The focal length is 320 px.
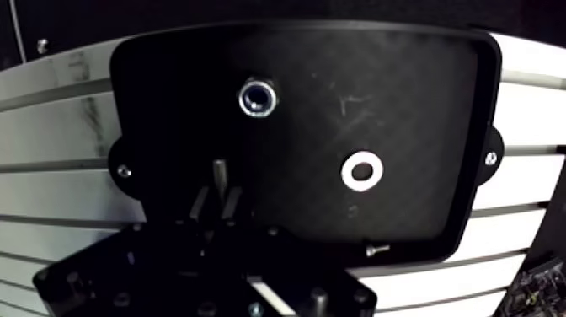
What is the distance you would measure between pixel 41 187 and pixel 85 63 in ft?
0.359

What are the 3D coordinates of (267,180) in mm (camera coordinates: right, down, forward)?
(-7, 8, 182)

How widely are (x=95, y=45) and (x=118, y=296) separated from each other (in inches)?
5.43

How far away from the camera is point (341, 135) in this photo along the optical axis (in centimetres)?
16.8

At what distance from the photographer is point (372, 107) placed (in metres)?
0.161

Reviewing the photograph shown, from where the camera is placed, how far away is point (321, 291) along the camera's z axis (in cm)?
9.6

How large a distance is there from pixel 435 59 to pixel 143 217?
0.202 metres

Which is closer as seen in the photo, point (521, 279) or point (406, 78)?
point (406, 78)

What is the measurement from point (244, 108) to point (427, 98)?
0.315 feet

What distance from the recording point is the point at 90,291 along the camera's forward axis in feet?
0.330

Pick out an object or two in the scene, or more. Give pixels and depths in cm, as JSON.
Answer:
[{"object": "small screw", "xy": [378, 248], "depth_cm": 20.1}]

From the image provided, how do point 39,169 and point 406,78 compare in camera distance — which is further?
point 39,169

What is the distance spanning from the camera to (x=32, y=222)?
0.215 meters

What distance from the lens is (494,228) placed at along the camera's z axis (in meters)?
0.206

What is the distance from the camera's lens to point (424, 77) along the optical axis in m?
0.152

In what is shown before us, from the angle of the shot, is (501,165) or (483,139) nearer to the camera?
(483,139)

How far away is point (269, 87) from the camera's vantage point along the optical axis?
146mm

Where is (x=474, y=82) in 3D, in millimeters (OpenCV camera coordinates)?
(108, -47, 151)
